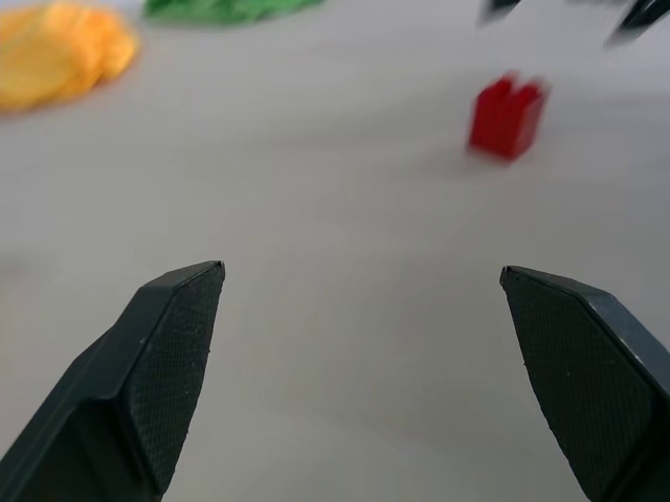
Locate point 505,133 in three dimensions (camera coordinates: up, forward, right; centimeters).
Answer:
(7.6, 26.2, 10.9)

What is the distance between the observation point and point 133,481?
0.204ft

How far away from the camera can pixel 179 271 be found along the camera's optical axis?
8.9 centimetres

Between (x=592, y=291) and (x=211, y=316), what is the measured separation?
7.9 centimetres

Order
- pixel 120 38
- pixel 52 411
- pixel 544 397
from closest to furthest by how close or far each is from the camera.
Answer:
pixel 52 411 < pixel 544 397 < pixel 120 38

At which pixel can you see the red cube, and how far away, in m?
(508, 115), 0.257 m

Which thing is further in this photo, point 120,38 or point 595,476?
point 120,38

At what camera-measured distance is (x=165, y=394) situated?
67mm

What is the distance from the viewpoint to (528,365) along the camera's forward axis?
89 mm

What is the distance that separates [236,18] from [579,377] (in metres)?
0.645

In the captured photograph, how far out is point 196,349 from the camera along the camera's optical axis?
81 mm

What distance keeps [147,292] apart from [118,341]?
0.013m

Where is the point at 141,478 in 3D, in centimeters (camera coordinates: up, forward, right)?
(-3.5, 6.3, -3.0)

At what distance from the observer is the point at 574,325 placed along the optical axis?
0.242ft

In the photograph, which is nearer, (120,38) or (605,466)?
(605,466)

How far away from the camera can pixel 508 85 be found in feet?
0.856

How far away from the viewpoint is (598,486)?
2.58 inches
